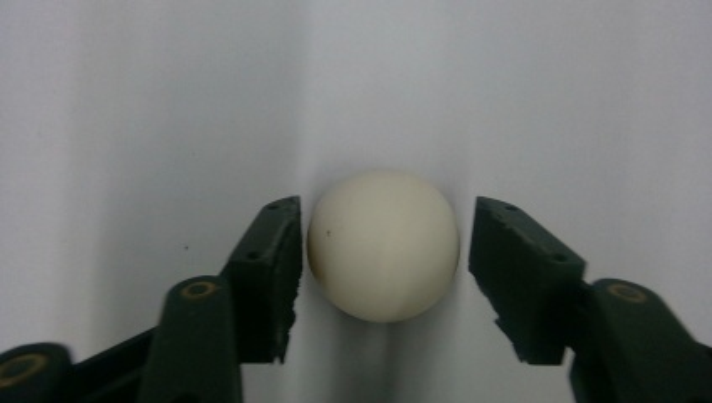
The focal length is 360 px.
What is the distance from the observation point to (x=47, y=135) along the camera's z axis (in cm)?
12.2

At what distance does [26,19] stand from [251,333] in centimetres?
13.8

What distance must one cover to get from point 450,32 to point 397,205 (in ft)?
0.24

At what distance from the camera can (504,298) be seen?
0.08 m

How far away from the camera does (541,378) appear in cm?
11.6

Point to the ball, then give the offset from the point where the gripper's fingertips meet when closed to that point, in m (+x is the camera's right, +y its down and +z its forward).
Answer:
(383, 245), offset (-0.005, 0.002, -0.041)

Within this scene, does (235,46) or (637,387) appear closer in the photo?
(637,387)

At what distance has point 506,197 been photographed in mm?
118

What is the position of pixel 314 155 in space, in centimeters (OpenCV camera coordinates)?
(-1.3, -1.5, 12.0)

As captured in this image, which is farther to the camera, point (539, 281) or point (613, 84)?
point (613, 84)

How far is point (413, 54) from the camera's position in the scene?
0.12m

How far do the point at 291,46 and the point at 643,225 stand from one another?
0.424 ft

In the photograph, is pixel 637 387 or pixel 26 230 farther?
pixel 26 230

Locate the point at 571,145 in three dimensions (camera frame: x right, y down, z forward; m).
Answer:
(0.071, -0.018, 0.117)

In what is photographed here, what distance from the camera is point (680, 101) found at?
0.382 ft

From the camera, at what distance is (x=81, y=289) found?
0.400 feet

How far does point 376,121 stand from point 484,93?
0.04 meters

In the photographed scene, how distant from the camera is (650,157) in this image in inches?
4.60
